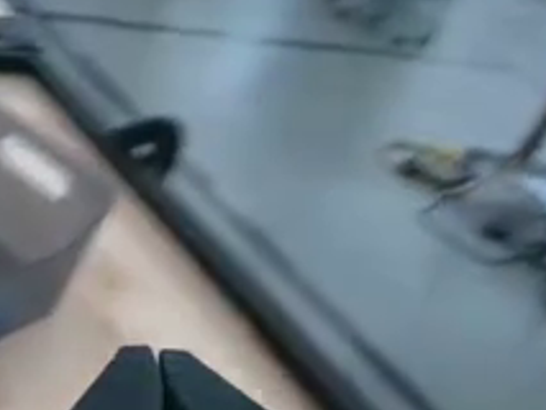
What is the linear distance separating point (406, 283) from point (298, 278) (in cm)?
42.2

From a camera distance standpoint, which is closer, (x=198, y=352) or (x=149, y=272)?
(x=198, y=352)

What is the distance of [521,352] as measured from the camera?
8.997 ft

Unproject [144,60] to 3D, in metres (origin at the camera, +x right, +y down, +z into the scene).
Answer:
(-0.550, -0.619, 3.563)

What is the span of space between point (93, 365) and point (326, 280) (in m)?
2.173

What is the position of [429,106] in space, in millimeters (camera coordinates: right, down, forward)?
(742, -486, 4467)

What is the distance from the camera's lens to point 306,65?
14.226ft

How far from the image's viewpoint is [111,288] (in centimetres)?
52.7

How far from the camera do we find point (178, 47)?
3.869 meters

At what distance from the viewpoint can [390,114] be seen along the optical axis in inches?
163.82

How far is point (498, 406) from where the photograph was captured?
241.2cm

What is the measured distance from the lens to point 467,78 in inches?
198.18

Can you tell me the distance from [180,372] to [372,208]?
312.0 cm

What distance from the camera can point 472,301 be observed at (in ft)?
9.496

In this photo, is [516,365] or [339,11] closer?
[516,365]

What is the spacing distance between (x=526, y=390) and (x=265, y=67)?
2.064 meters

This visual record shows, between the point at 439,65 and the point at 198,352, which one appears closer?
the point at 198,352

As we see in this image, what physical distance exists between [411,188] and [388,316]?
3.365 ft

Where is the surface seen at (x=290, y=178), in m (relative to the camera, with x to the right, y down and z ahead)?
(0.051, -0.096, 3.150)

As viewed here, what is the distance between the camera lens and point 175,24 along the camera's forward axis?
4.098m

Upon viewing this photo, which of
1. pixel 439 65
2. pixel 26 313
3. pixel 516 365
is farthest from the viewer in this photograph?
pixel 439 65

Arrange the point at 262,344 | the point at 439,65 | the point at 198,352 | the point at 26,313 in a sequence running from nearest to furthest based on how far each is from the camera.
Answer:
the point at 26,313 → the point at 198,352 → the point at 262,344 → the point at 439,65

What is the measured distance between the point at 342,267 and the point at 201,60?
1491 millimetres
